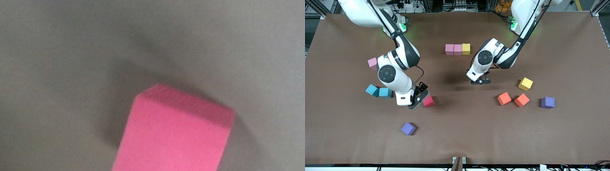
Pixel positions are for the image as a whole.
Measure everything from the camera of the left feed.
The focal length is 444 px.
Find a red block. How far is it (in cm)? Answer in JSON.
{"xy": [172, 152], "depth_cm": 25.8}
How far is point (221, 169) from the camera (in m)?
0.314
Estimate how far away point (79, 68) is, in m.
0.318
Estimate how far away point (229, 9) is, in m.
0.308
